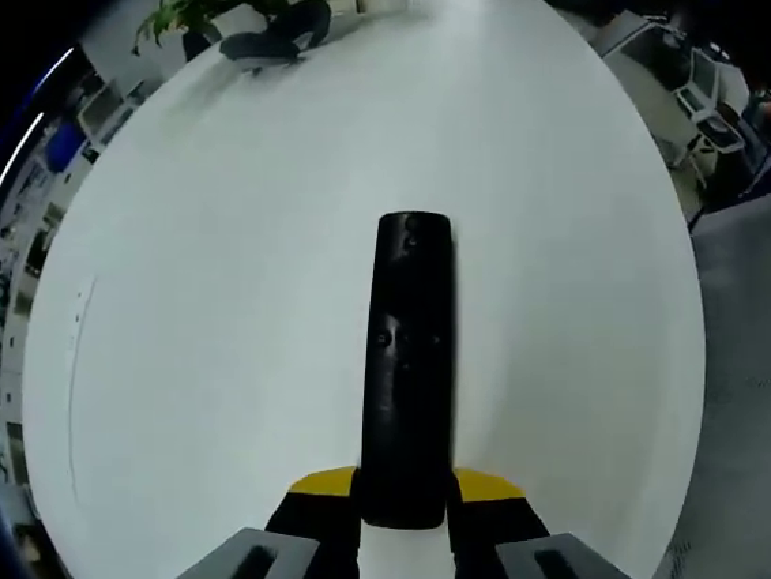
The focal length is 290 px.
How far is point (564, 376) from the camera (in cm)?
13.1
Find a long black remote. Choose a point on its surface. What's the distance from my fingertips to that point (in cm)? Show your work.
Where the fingertips would meet: at (403, 435), depth ≈ 12.4 cm
Long black remote: at (405, 472), depth ≈ 10.6 cm
Ahead = object depth - fingertip depth = 10.6 - 12.4 = -1.8 cm
Right of the fingertips ≈ 0.1 cm
Down from the fingertips ≈ 0.9 cm
Straight-line distance = sqrt(ahead^2 + right^2 + down^2) = sqrt((-1.8)^2 + 0.1^2 + 0.9^2) = 2.0 cm
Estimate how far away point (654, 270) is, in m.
0.142
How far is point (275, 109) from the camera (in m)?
0.201
